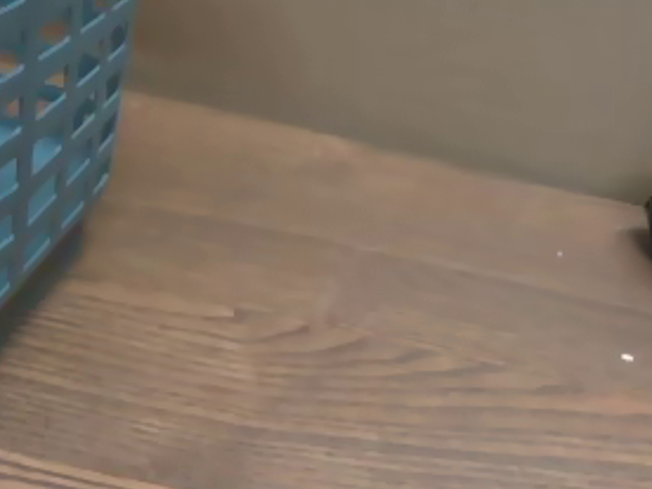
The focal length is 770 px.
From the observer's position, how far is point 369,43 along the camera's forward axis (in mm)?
592

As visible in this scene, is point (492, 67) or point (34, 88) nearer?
point (34, 88)

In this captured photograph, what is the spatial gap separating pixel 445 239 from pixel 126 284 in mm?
206

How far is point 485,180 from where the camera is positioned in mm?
595

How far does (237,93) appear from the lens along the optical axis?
0.631m

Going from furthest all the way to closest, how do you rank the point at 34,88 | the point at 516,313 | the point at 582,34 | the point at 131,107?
the point at 131,107 > the point at 582,34 > the point at 516,313 > the point at 34,88

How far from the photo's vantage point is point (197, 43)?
61.8cm

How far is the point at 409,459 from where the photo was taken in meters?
0.326

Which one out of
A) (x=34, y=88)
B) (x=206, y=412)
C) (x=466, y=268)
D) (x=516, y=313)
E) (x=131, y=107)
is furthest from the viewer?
(x=131, y=107)

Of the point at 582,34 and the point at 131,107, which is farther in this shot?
the point at 131,107

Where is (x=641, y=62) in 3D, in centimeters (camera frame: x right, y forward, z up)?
(23.4, 55.8, 13.5)

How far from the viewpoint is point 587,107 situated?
0.582m

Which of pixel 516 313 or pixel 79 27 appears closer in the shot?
pixel 79 27

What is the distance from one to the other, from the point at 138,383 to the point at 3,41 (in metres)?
0.157

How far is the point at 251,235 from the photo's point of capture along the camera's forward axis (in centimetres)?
46.8

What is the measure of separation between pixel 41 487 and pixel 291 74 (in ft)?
1.329

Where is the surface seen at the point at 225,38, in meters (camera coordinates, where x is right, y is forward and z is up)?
(-0.076, 0.612, 0.159)

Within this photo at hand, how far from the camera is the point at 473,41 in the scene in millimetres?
575

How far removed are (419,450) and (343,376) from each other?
0.054 meters

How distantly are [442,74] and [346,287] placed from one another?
235mm

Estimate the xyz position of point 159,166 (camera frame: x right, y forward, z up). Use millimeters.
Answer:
(-110, 526, 51)

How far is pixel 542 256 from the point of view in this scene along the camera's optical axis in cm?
50.2

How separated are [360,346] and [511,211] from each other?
21.5 centimetres
